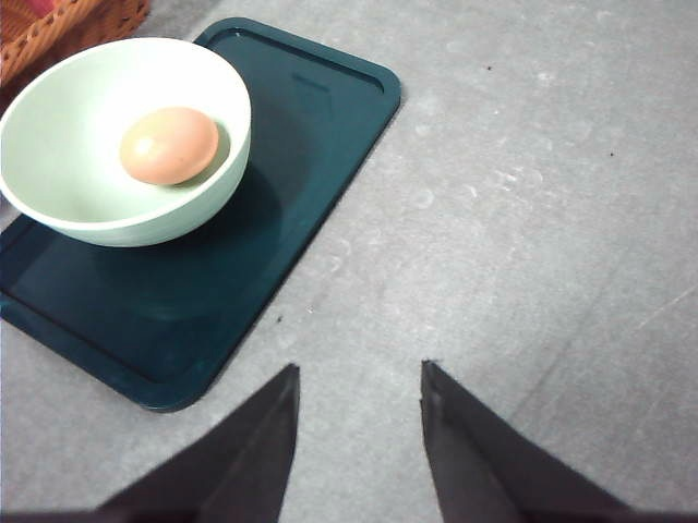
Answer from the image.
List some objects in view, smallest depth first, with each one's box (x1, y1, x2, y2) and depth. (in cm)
dark green tray: [0, 19, 400, 411], 27.1 cm
brown egg: [120, 107, 218, 184], 27.7 cm
brown wicker basket: [0, 0, 149, 111], 27.8 cm
light green bowl: [0, 38, 251, 246], 27.8 cm

